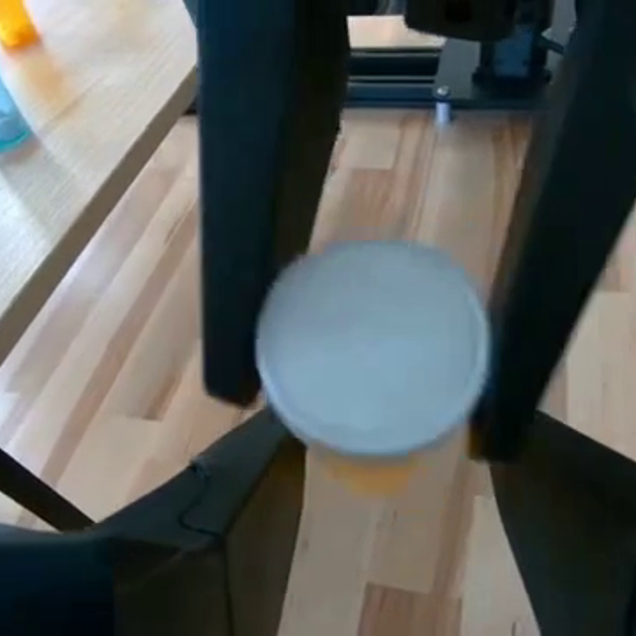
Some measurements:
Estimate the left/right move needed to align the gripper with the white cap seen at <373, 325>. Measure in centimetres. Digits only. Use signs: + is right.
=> -0.8
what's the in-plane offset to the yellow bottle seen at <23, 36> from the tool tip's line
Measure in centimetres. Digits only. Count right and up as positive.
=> [-20.3, 10.0]
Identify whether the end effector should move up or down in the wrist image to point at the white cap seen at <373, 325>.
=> up
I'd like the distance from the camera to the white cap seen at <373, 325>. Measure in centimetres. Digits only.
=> 6.7
